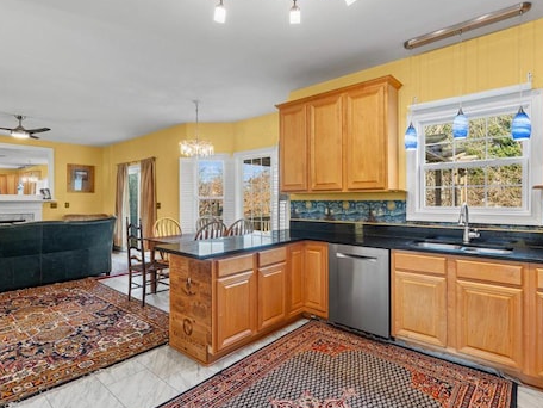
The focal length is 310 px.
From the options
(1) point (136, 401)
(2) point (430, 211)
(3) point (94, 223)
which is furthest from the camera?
(3) point (94, 223)

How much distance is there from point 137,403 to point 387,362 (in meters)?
1.82

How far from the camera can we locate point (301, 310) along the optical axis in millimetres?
3228

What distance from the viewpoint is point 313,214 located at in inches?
155

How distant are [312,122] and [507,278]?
2279 mm

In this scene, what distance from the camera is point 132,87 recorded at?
3972mm

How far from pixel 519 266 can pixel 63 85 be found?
5052mm

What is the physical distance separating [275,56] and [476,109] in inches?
76.9

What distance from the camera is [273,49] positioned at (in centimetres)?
294

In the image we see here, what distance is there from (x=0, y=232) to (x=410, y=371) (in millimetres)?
4916

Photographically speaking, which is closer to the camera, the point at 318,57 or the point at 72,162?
the point at 318,57

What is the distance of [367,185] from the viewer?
3106mm

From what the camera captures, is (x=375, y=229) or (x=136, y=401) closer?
(x=136, y=401)

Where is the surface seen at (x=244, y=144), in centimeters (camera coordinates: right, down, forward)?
(-48, -107, 555)

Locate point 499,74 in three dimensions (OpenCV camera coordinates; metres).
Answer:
(1.99, -1.13, 2.67)

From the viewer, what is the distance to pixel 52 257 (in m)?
4.49

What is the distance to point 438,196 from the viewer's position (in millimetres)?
3074

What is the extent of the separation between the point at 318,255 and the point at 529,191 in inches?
73.5

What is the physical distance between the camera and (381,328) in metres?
2.72

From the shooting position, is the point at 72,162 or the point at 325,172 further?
the point at 72,162

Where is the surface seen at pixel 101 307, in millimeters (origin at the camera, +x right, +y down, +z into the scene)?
(-1985, 1202, 3643)

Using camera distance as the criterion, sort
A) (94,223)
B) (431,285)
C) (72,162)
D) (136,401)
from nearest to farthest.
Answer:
1. (136,401)
2. (431,285)
3. (94,223)
4. (72,162)

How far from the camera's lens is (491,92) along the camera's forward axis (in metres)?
2.69
